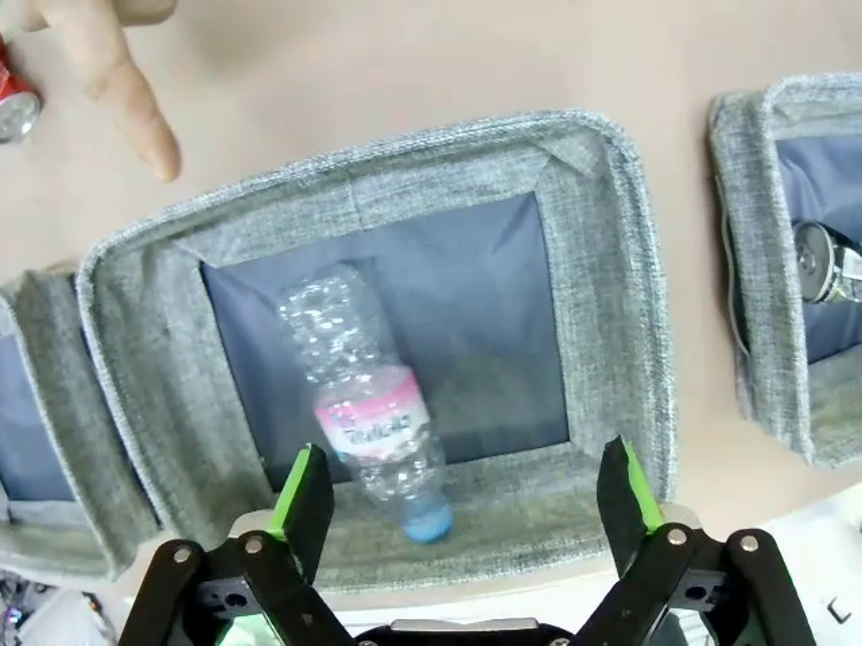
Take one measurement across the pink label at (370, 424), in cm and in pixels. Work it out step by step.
Real size ≈ 5.6 cm
Endpoints: (331, 442), (423, 401)
Apparent size = √((423 − 331)² + (442 − 401)²) = 101 px
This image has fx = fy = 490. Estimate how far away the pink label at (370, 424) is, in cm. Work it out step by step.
Distance from the camera = focal length × real size ÷ apparent size = 490 × 5.6 ÷ 101 = 27.2 cm
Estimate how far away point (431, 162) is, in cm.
25.0
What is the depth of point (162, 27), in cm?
25.3
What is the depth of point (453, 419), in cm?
29.9
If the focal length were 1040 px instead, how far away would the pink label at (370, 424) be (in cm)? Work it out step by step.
Distance from the camera = focal length × real size ÷ apparent size = 1040 × 5.6 ÷ 101 = 57.7 cm
